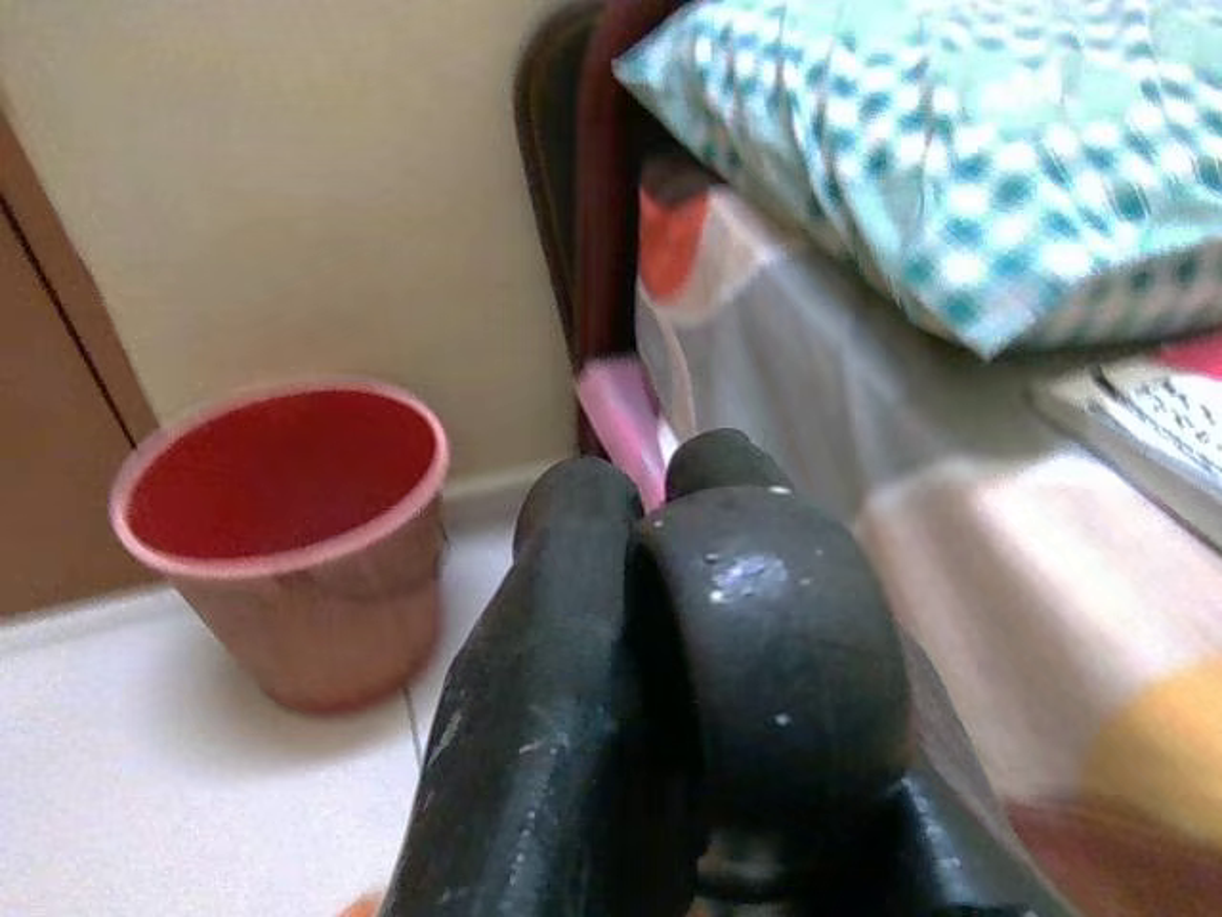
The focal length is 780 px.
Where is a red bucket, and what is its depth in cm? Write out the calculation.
Pixel: (287, 507)
Endpoints: (279, 390), (279, 700)
Size in pixels = 700 − 390 = 310 px
Actual size ≈ 32.5 cm
Depth = focal length × actual size ÷ size in pixels = 780 × 32.5 ÷ 310 = 81.8 cm
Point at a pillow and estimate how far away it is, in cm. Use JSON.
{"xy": [1007, 157], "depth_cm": 35.0}
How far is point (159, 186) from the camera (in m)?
0.678
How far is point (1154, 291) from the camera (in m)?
0.365
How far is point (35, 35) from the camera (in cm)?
58.9
